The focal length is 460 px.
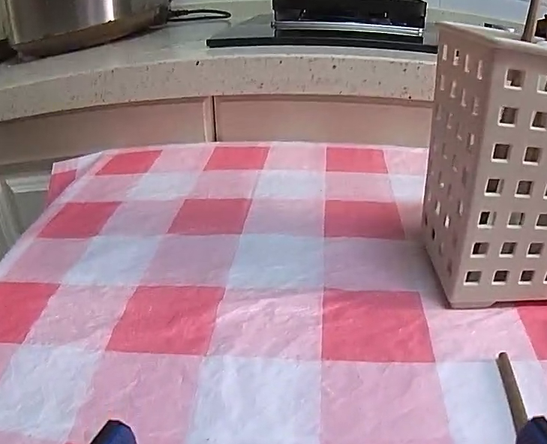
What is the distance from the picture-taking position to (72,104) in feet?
1.514

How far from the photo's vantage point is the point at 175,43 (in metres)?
0.568

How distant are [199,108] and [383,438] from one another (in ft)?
1.274

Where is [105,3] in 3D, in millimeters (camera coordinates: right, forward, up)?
(-267, 636, 348)

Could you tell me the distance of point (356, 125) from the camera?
1.521 ft

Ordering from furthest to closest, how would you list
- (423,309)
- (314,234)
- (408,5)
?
(408,5) → (314,234) → (423,309)

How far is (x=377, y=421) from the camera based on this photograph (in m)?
0.180

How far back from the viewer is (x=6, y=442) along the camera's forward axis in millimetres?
174

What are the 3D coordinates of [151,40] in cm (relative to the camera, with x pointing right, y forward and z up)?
(-18.4, 63.9, 27.4)

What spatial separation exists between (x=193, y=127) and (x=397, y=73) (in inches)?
8.50

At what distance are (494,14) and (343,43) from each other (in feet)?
2.094

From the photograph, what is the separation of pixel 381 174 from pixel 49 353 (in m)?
0.307

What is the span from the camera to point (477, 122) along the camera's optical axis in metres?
0.195

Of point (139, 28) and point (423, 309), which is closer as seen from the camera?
point (423, 309)

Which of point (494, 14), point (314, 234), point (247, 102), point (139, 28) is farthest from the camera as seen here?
point (494, 14)

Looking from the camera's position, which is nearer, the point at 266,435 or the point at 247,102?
the point at 266,435

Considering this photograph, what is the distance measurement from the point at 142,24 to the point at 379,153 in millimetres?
520

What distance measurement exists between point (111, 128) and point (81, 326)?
0.303 meters

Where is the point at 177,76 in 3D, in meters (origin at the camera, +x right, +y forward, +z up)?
(-0.097, 0.441, 0.146)

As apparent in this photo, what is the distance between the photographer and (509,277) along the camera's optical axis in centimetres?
22.9

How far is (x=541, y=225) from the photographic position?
0.703 feet

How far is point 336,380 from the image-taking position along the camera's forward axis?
202 millimetres

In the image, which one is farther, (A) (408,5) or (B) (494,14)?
(B) (494,14)
